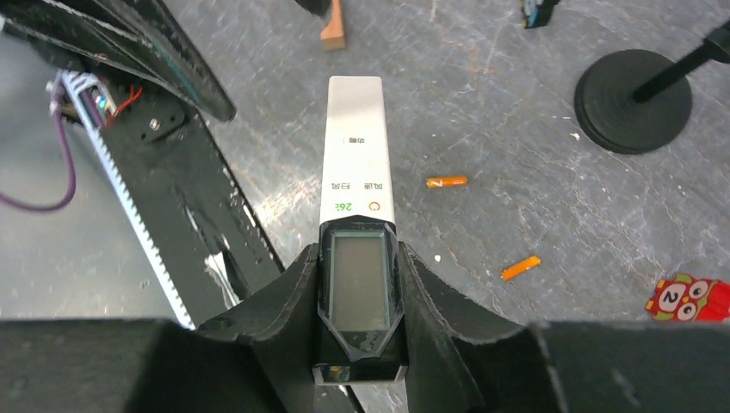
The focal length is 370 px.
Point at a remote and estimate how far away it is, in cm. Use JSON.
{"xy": [355, 146], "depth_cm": 16.4}
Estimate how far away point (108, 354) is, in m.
0.032
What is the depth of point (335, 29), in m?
0.414
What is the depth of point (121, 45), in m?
0.127
